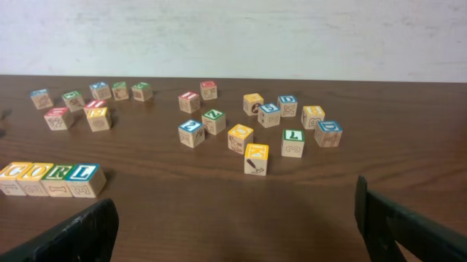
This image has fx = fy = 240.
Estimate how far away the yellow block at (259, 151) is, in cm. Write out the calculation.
Physical size: about 2.9 cm
Endpoints: (246, 150), (268, 152)
Size in pixels = sqrt((268 - 246)^2 + (152 - 150)^2) = 22 px
Depth = focal length * physical size / size in pixels = 240 * 2.9 / 22 = 31.6 cm
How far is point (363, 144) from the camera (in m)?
0.377
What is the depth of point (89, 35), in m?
0.575
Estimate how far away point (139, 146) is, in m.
0.381
